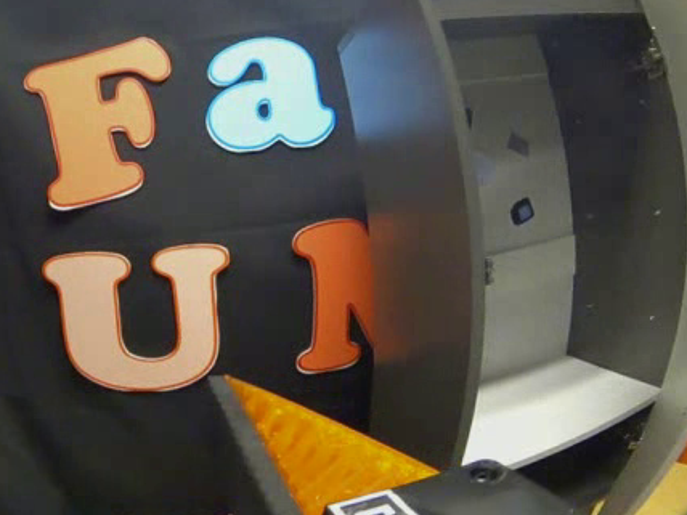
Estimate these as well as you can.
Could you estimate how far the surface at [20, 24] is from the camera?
74.9 cm

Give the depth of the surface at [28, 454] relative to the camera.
89.9 cm

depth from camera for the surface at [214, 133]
86.4 cm

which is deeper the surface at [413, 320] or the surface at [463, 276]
The surface at [413, 320]

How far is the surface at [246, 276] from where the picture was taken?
90.4 cm

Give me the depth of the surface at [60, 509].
95.1 cm

